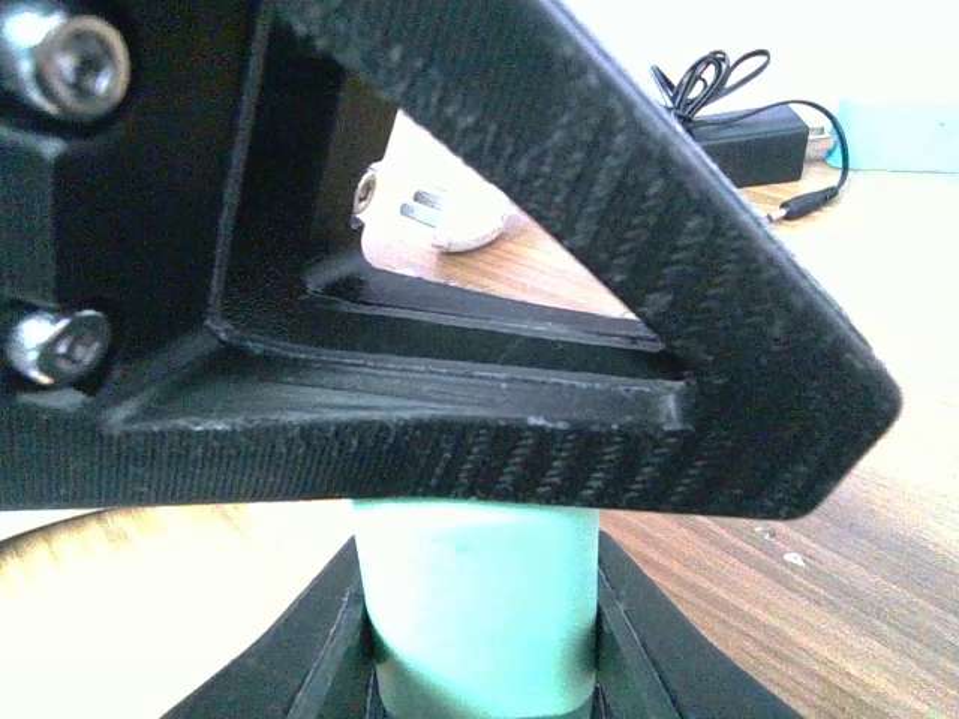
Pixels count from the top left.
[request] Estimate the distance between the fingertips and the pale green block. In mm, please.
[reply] That's about 34 mm.
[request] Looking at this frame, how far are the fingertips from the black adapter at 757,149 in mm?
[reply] roughly 244 mm
